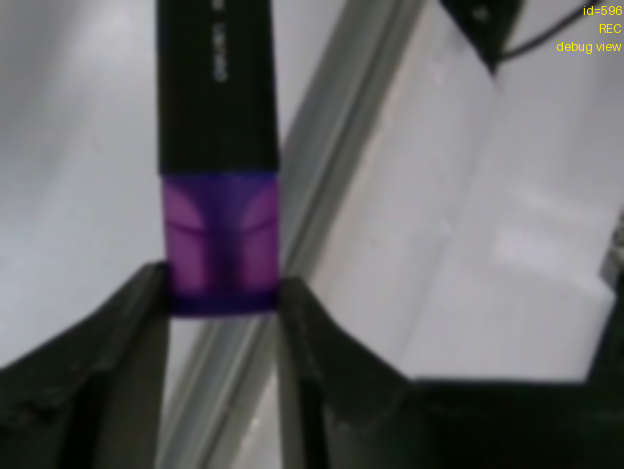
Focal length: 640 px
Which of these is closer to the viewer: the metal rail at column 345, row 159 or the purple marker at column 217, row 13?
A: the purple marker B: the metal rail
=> A: the purple marker
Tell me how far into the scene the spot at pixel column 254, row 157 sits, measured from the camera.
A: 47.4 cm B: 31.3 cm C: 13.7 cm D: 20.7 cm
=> C: 13.7 cm
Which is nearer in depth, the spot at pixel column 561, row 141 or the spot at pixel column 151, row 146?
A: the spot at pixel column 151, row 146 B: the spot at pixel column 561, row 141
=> A: the spot at pixel column 151, row 146
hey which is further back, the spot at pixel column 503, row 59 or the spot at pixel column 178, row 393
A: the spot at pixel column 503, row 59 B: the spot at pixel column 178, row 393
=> A: the spot at pixel column 503, row 59
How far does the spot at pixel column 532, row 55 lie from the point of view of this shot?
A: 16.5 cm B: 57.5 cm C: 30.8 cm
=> B: 57.5 cm
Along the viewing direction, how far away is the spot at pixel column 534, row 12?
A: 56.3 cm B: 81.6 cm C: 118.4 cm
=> A: 56.3 cm
